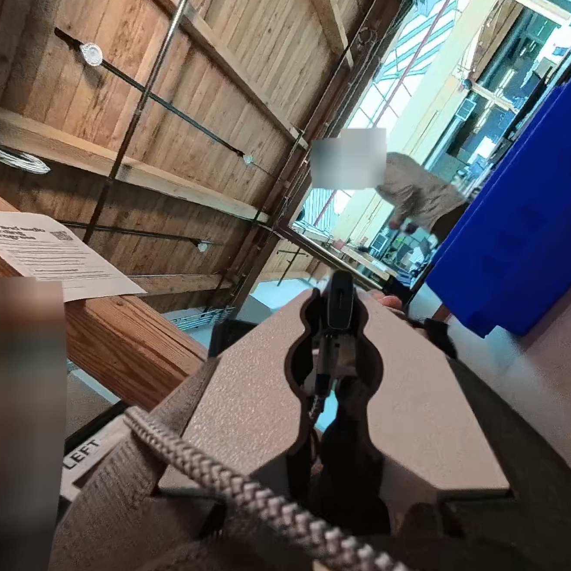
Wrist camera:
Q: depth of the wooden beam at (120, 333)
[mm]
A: around 899mm
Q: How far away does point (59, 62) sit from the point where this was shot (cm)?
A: around 266.1cm
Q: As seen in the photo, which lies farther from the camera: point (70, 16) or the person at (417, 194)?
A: point (70, 16)
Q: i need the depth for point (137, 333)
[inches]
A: around 36.3in
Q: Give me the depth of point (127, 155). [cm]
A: around 340.9cm
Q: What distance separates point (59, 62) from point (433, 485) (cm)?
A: around 330.1cm
